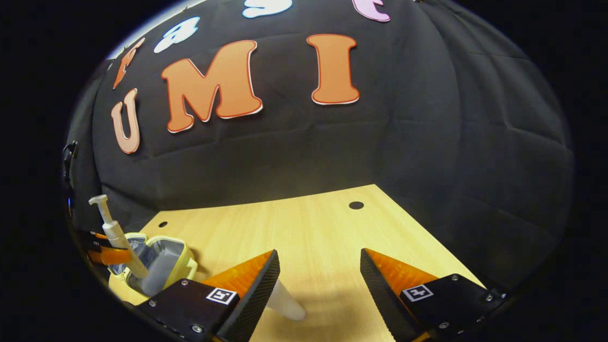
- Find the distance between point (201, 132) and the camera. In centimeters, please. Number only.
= 50.6
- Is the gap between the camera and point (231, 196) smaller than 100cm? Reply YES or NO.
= YES
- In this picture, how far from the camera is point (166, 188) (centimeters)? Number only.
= 57.6
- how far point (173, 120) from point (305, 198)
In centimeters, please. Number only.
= 61.5
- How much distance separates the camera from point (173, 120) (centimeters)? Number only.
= 45.3
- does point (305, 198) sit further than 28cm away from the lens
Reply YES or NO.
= YES
